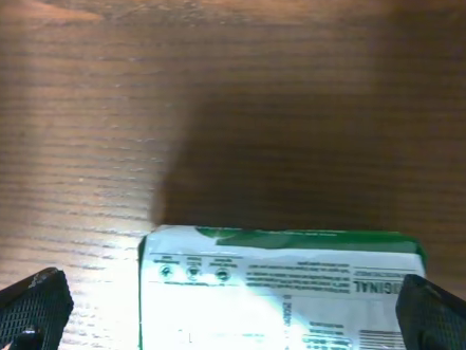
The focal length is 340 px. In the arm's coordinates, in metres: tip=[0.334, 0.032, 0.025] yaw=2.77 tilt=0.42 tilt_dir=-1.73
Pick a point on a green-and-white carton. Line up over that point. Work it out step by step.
Green-and-white carton: pixel (279, 293)
Spot straight below the gripper: (230, 288)
Error right in the image ≈ 0.016 m
Error up in the image ≈ -0.001 m
Image right, in the arm's axes = (cos(yaw), sin(yaw)) = (cos(2.77), sin(2.77)) = (-0.932, 0.363)
Image up, in the arm's axes = (-sin(yaw), cos(yaw)) = (-0.363, -0.932)
Move = error right × image right + error up × image up = 0.016 × (-0.932, 0.363) + (-0.001) × (-0.363, -0.932) = (-0.015, 0.007) m
New position = tip + move = (0.334, 0.032) + (-0.015, 0.007) = (0.319, 0.039) m
Length of the move = √((-0.015)² + 0.007²) = 0.017 m
Lined up to begin with (within 0.02 m)? 0.017 < 0.02, so yes
